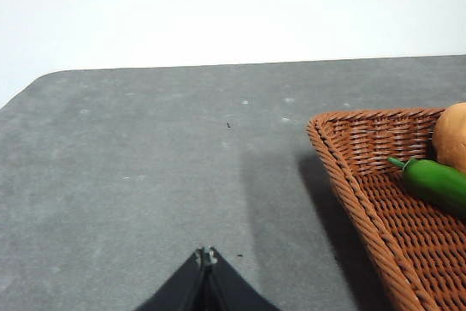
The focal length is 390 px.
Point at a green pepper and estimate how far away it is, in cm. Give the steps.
Position in the image: (433, 182)
Endpoints: (425, 200), (442, 165)
Size in the image = √((442 - 425)² + (200 - 165)²) = 39 px
Physical size ≈ 3.1 cm
Depth = focal length × physical size / size in the image = 390 × 3.1 / 39 = 31.0 cm
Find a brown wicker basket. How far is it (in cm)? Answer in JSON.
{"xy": [420, 248], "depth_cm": 28.7}
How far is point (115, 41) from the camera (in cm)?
70.4
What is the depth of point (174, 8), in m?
0.677
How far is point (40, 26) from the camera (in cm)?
68.6
